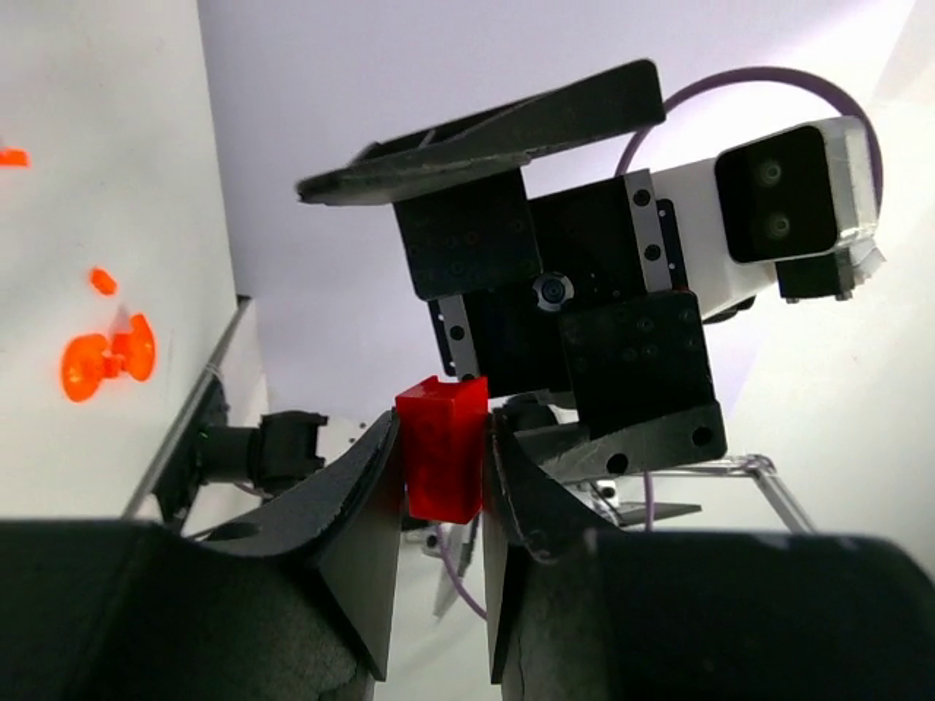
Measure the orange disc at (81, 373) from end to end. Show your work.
Real span: about 4.8 cm
Endpoints: (79, 401), (86, 334)
Span in pixels = sqrt((86 - 79)^2 + (401 - 334)^2) = 67 px
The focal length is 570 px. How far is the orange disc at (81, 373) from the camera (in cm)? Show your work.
Depth = focal length * real span / span in pixels = 570 * 4.8 / 67 = 40.8 cm
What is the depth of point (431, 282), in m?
0.22
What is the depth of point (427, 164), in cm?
15.6
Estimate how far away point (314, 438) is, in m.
0.60
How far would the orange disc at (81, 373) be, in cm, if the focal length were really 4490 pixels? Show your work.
Depth = focal length * real span / span in pixels = 4490 * 4.8 / 67 = 321.7 cm
